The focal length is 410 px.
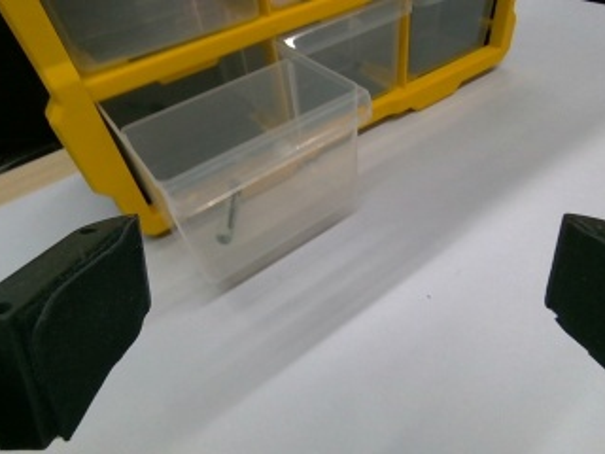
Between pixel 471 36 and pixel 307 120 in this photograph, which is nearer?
pixel 307 120

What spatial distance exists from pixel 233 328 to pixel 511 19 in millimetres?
382

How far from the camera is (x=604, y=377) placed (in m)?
0.193

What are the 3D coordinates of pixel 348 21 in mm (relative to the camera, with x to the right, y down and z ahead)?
(33, -144, 287)

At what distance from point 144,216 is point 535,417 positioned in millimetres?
253

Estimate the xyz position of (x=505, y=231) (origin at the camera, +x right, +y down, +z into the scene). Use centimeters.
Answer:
(13.4, 0.3, 26.4)

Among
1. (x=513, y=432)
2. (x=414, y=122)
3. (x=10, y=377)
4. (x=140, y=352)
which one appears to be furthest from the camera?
(x=414, y=122)

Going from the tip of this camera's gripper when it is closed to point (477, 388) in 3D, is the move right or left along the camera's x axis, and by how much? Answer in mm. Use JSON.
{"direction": "right", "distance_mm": 71}

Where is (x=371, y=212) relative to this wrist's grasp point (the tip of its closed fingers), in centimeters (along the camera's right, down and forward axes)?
(3.5, -1.2, 18.1)

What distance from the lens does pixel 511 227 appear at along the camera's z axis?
0.872ft

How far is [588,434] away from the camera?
0.177 m

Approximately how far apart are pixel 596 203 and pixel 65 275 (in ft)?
1.036

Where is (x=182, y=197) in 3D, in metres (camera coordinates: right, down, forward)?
(-0.054, -0.013, 0.189)

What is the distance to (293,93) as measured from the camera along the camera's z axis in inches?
10.73

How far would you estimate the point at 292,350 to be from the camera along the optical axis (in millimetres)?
224

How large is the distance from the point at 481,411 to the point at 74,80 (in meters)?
0.261

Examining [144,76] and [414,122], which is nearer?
[144,76]

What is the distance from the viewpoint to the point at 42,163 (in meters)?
0.413

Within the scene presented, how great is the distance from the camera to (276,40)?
26.9 cm

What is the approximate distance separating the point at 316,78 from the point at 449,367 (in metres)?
0.179

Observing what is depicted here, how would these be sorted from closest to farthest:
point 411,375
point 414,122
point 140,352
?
1. point 411,375
2. point 140,352
3. point 414,122

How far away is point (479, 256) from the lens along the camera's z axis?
25.3 cm

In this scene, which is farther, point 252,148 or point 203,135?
point 203,135

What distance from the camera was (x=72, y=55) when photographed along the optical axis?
218 millimetres

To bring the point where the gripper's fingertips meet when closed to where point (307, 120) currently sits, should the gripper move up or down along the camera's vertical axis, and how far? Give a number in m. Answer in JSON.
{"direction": "up", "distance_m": 0.055}

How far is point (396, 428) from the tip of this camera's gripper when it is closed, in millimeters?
125

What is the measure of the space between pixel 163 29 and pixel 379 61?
17.4 centimetres
